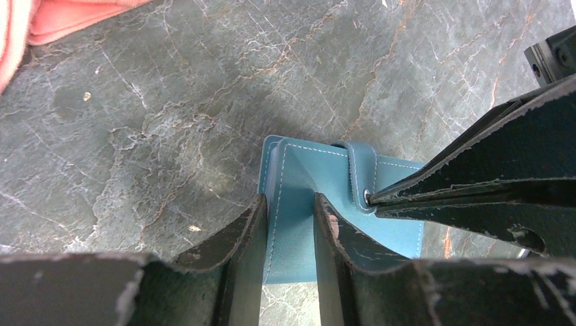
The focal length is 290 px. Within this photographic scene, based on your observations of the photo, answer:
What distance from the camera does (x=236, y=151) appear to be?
0.505 feet

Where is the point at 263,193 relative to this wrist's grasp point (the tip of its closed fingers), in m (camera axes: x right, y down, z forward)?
(-0.013, -0.003, 0.001)

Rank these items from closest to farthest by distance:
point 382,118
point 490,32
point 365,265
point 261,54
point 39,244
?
point 365,265
point 39,244
point 261,54
point 382,118
point 490,32

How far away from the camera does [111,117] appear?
0.419ft

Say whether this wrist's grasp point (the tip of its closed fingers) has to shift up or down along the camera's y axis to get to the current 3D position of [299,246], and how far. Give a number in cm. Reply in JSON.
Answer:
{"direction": "down", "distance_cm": 2.3}

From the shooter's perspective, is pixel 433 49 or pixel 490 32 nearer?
pixel 433 49

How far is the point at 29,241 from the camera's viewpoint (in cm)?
11.5

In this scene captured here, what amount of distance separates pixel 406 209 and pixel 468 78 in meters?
0.176

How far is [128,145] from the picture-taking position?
0.131 m

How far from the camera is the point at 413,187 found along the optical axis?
0.125 meters

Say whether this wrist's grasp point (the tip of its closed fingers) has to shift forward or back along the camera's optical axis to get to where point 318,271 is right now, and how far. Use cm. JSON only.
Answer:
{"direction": "back", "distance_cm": 3.8}

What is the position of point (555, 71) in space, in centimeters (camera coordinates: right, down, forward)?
(10.5, -3.7, 11.6)

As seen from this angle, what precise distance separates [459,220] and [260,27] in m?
0.134

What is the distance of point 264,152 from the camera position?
15.8 centimetres

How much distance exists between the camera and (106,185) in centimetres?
12.7

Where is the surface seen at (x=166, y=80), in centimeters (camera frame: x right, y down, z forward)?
(-5.9, -3.9, 13.8)

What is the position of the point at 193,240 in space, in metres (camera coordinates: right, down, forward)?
(-0.049, 0.037, 0.144)

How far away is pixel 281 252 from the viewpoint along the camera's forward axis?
0.465 feet

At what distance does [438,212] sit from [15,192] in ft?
0.546

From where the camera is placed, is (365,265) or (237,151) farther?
(237,151)

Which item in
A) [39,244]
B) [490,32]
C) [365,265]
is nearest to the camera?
[365,265]

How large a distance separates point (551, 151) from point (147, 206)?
0.146m

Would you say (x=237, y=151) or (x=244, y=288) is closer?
(x=244, y=288)

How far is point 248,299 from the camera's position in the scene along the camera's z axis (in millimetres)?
83

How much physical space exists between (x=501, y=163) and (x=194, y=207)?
0.126 m

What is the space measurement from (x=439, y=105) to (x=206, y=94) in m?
0.178

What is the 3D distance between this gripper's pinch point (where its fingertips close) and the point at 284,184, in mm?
11
